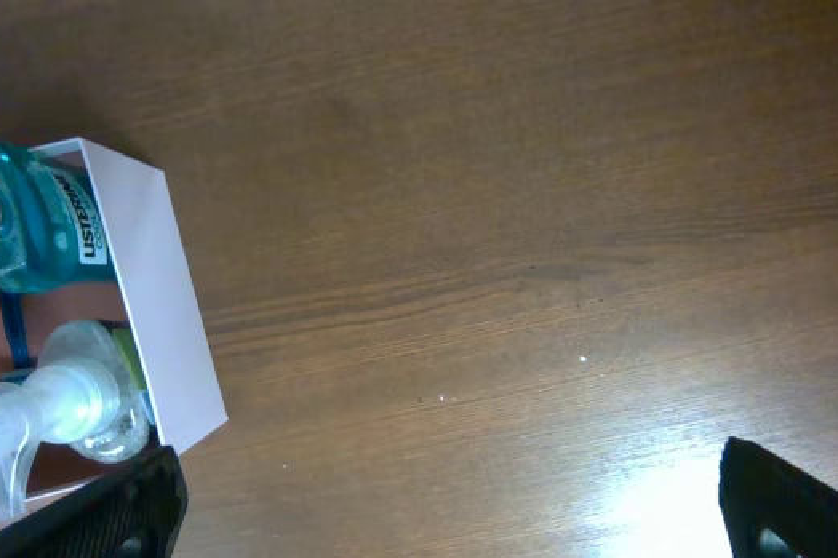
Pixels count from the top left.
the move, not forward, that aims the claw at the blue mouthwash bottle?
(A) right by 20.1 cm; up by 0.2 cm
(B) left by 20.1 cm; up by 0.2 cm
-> B
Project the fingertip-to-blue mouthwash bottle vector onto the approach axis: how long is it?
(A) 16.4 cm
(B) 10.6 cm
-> A
